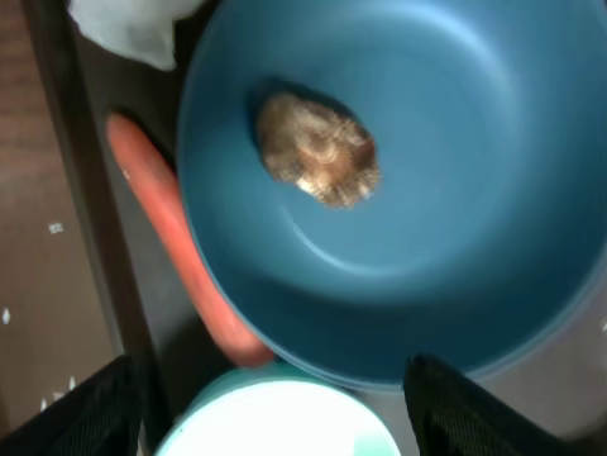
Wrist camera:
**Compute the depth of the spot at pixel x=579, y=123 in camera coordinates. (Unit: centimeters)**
roughly 20.3 centimeters

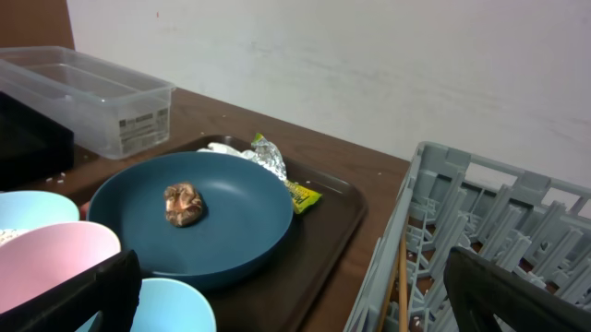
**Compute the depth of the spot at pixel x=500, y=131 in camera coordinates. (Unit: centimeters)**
roughly 51.0 centimeters

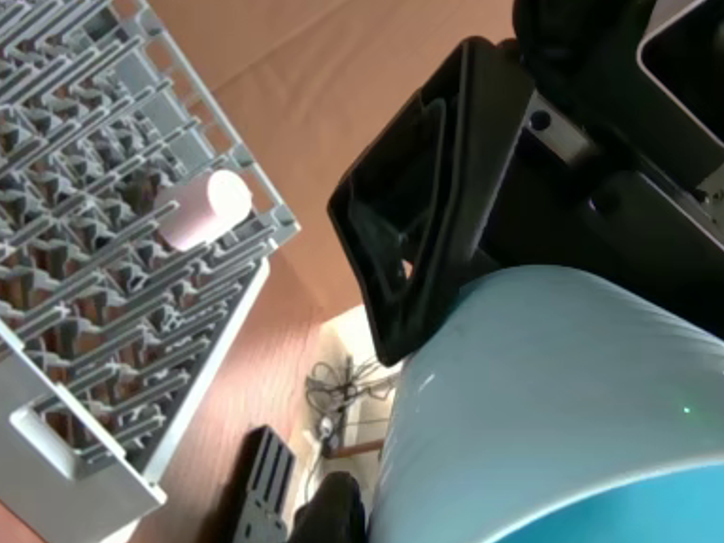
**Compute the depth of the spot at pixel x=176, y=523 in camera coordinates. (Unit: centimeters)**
roughly 54.8 centimeters

